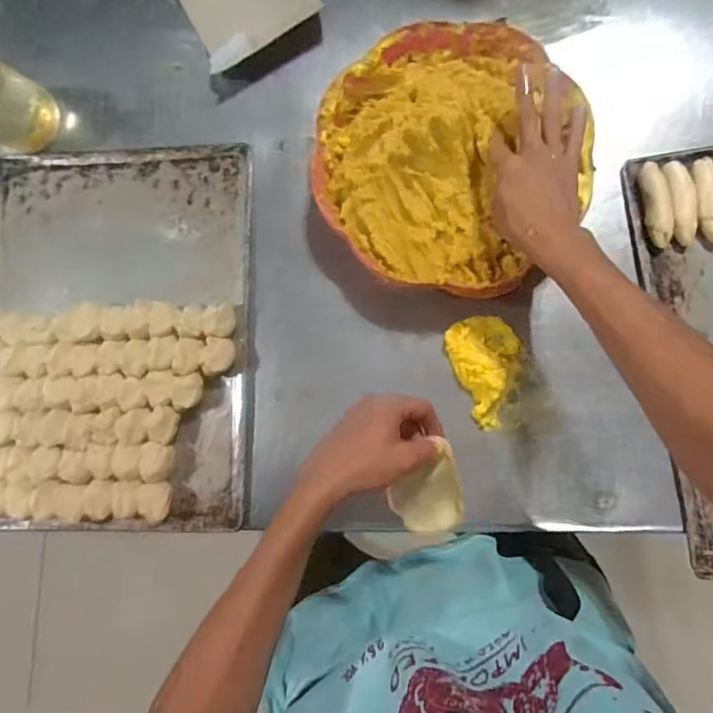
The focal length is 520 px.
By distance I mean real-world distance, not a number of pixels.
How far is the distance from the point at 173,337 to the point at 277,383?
126mm

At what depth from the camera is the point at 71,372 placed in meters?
0.61

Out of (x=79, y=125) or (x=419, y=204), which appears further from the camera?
(x=79, y=125)

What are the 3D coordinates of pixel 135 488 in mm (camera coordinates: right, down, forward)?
(-240, 143, 585)

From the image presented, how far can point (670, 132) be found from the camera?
575mm

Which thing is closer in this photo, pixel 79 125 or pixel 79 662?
pixel 79 125

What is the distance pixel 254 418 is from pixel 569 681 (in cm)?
40.0

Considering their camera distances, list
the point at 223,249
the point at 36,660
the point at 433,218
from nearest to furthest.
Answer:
the point at 433,218 → the point at 223,249 → the point at 36,660

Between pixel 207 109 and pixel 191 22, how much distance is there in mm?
110

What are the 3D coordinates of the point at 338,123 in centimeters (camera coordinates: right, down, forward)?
(-1.9, -26.6, 59.3)

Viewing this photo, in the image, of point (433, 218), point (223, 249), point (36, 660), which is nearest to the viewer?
point (433, 218)

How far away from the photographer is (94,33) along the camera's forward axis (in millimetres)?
665

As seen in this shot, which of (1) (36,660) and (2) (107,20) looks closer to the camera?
(2) (107,20)

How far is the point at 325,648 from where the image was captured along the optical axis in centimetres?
50.0

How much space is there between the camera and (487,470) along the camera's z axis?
57.7 cm

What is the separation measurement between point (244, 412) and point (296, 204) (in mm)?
251

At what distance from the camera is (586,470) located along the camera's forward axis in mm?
557

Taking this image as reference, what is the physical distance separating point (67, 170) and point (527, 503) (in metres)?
0.68

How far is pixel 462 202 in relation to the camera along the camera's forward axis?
0.56 meters

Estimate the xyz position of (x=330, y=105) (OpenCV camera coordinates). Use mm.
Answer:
(-28, -277, 573)

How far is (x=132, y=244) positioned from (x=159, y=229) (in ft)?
0.12

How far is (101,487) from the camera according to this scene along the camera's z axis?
589 mm

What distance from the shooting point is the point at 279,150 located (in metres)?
0.62
